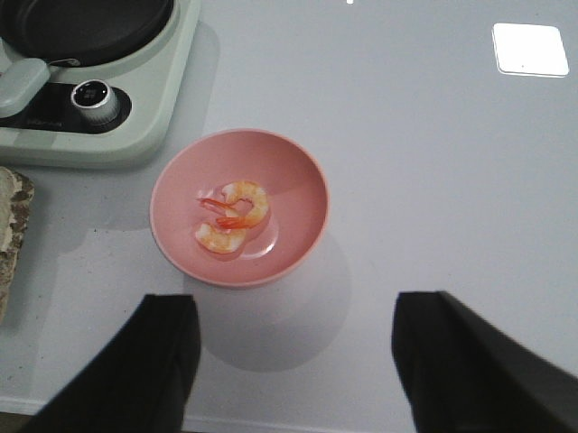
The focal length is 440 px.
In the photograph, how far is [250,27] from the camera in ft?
1.665

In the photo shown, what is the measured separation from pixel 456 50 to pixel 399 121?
0.121 metres

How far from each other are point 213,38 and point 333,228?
268mm

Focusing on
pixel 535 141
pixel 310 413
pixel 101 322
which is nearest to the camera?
pixel 310 413

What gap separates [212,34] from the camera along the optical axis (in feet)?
1.648

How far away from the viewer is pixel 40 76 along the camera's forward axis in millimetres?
348

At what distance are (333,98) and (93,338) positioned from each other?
0.308m

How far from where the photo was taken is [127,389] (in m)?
0.079

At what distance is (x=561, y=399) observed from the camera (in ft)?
0.225

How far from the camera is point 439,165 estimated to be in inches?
16.20

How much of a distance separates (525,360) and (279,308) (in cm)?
28.0

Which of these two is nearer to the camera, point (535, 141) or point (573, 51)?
point (535, 141)

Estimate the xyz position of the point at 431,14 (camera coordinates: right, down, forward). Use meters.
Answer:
(0.165, -0.218, 0.511)

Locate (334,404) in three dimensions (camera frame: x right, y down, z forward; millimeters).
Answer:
(34, 140, 316)

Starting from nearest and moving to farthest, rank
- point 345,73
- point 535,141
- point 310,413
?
point 310,413
point 535,141
point 345,73

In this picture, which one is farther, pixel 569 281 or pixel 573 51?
pixel 573 51

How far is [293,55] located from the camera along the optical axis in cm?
48.5

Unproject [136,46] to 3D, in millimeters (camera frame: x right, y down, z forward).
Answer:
(-134, -144, 403)

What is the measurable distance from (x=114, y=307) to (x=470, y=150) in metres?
0.342

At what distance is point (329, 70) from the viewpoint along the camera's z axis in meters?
0.473

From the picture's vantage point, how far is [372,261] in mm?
366

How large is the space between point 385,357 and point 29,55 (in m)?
0.392

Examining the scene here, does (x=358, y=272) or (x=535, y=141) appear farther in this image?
(x=535, y=141)
